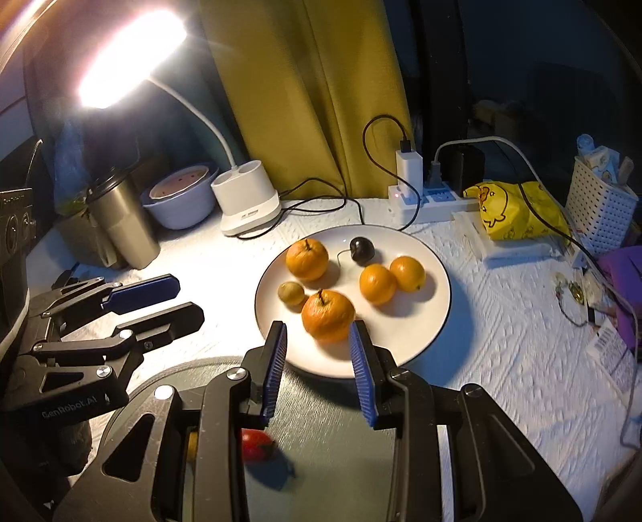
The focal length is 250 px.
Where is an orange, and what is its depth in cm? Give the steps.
Position in the image: (377, 283)
Edge pixels: (361, 272), (392, 296)
Size in the image = √((392 − 361)² + (296 − 272)²) = 39 px
True size ≈ 3.4 cm
Distance from the camera = focal length × true size / size in the image = 250 × 3.4 / 39 = 21.8 cm
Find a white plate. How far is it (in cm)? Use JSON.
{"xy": [406, 323], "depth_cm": 20.1}
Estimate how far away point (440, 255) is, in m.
0.258
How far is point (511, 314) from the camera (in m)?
0.181
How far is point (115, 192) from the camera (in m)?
0.253
